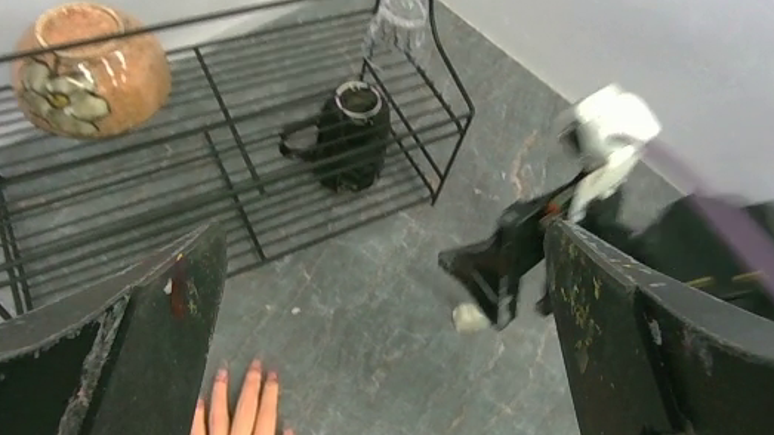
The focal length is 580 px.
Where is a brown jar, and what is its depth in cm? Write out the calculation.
Position in the image: (99, 89)
Endpoints: (92, 3), (92, 138)
Span in pixels = 138 − 3 = 135 px
Physical span ≈ 11.7 cm
Depth = focal length × physical span / span in pixels = 580 × 11.7 / 135 = 50.3 cm
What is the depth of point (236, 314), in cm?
57.5
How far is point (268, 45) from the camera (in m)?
0.795
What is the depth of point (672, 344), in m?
0.084
